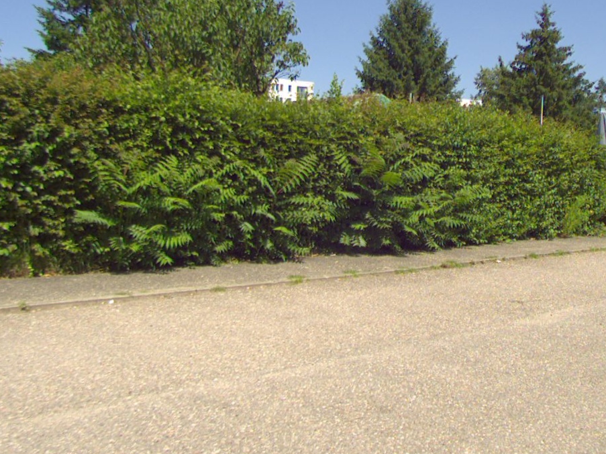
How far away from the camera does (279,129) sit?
31.5ft

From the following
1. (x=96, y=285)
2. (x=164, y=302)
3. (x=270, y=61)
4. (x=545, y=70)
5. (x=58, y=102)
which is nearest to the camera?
(x=164, y=302)

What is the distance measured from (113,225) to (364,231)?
3932 mm

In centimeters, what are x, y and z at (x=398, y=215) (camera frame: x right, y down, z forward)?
(151, -17, 1041)

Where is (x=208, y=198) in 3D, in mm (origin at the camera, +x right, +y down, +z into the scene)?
(-1209, -361, 8729)

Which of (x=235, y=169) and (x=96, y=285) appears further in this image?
(x=235, y=169)

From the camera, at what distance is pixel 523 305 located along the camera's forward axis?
7.22m

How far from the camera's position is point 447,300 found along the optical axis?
7.27 metres

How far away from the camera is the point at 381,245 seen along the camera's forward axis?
35.1 feet

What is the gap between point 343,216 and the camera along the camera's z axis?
10415mm

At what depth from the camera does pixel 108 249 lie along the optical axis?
321 inches

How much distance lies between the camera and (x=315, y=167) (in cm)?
1005

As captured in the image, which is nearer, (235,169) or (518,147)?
(235,169)

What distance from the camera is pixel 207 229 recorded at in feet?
29.0

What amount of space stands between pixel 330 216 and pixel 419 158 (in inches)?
80.8

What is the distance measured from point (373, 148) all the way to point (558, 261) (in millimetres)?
3523

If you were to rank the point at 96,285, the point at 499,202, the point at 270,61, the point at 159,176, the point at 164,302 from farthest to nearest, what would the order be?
the point at 499,202, the point at 270,61, the point at 159,176, the point at 96,285, the point at 164,302

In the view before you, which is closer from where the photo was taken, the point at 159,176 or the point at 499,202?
the point at 159,176

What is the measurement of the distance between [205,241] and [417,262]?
3051 millimetres

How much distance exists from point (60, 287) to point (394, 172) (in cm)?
491

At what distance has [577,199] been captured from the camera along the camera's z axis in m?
14.1

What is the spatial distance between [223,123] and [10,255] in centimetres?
300

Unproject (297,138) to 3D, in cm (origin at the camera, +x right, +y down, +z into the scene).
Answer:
(-7, -127, 988)
